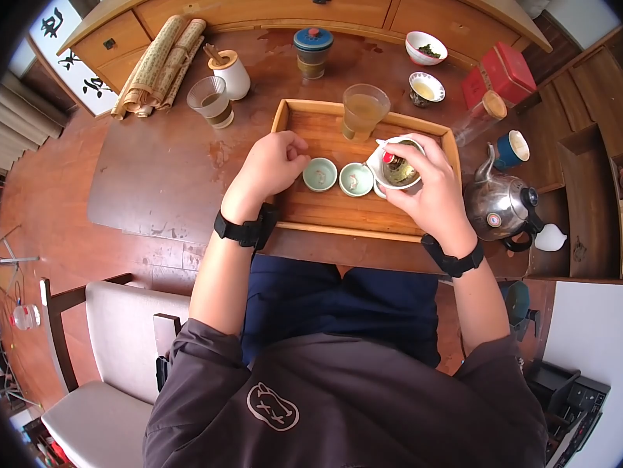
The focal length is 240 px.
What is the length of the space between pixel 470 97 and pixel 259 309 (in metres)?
0.73

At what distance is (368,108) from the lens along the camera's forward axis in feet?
1.12

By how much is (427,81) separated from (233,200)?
0.47 m

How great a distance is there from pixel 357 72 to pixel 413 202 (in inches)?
14.96

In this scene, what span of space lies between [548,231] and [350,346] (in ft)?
5.98

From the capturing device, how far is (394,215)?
0.43m

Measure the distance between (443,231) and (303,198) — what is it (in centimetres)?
24.4

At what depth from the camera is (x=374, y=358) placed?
1.086 ft

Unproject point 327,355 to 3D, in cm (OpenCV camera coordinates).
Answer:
(2.4, 19.8, 35.6)

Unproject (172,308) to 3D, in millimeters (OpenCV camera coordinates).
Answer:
(-466, 240, 673)

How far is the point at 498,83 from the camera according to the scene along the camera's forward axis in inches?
12.80

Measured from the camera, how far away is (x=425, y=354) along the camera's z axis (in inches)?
17.75

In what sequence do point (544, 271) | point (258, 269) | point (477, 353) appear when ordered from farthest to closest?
point (544, 271)
point (258, 269)
point (477, 353)

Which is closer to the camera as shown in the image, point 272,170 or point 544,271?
point 272,170

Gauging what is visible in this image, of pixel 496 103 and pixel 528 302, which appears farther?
pixel 528 302

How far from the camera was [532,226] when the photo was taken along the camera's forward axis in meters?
0.29

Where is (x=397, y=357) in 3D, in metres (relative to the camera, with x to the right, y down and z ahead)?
(0.134, 0.196, 0.325)

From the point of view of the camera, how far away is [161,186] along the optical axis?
426 millimetres

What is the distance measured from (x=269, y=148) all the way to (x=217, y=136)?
0.22 metres

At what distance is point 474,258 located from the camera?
254 millimetres

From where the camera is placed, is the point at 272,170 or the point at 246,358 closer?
the point at 272,170

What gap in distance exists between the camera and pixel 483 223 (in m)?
0.37

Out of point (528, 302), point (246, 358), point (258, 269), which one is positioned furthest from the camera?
point (528, 302)
